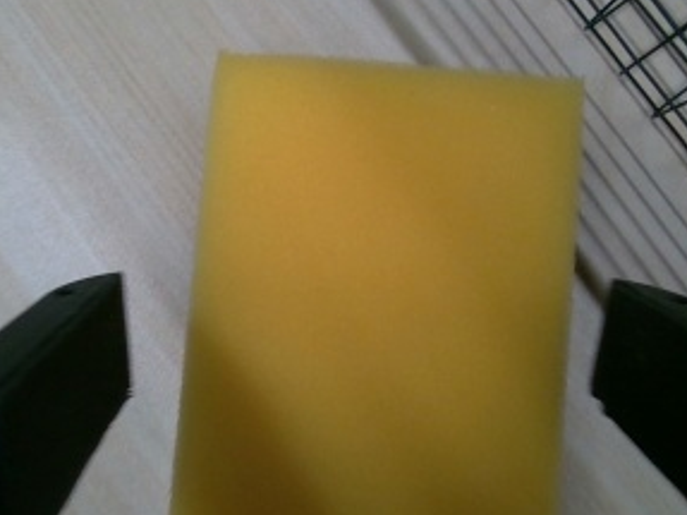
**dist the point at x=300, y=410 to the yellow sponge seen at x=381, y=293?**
26 mm.

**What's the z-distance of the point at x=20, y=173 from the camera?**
123 mm.

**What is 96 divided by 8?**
12

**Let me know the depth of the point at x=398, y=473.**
94 mm.

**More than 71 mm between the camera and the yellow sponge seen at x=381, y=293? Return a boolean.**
True

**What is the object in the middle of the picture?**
It looks like a rectangular yellow sponge or foam block.

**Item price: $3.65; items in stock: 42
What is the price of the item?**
The item's price is $3.65.

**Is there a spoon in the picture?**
No, there isn't.

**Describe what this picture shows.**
A yellow foam block sits between two black gripper fingers above a pale wood-grain surface, with part of a black wire grid in the top right corner.

